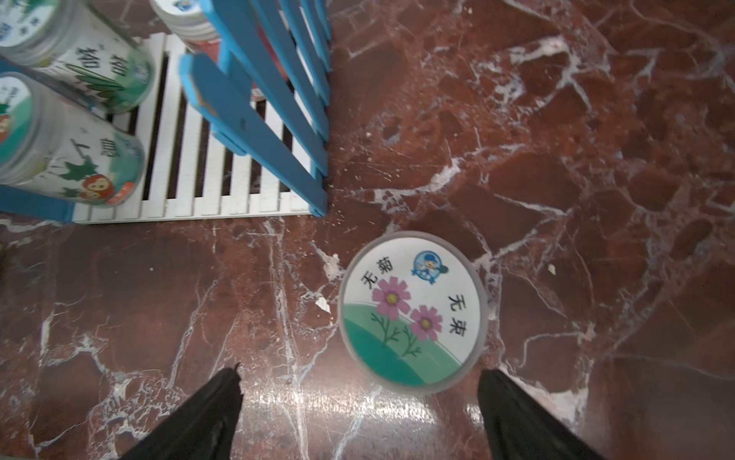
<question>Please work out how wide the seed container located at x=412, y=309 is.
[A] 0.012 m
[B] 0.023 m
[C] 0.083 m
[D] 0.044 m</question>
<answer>[C] 0.083 m</answer>
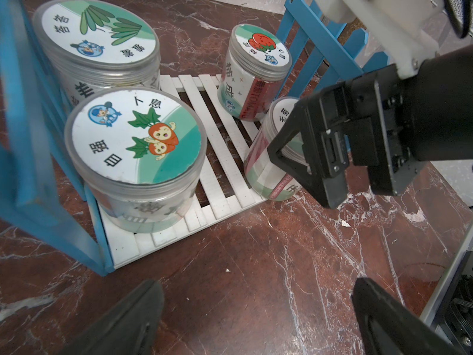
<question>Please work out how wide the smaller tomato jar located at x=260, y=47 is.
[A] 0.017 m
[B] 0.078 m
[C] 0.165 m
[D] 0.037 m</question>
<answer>[B] 0.078 m</answer>
